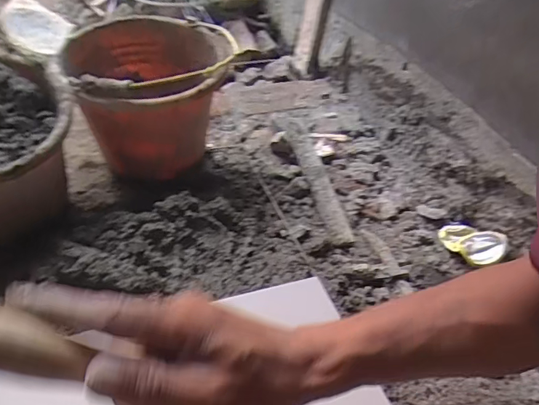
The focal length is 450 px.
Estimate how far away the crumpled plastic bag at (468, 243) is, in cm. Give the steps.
Opposite edges: (437, 235), (507, 250)
True size ≈ 11.1 cm
Size in pixels = √((507 - 437)² + (250 - 235)²) = 72 px
Distance from the camera = focal length × true size / size in pixels = 450 × 11.1 / 72 = 69.4 cm
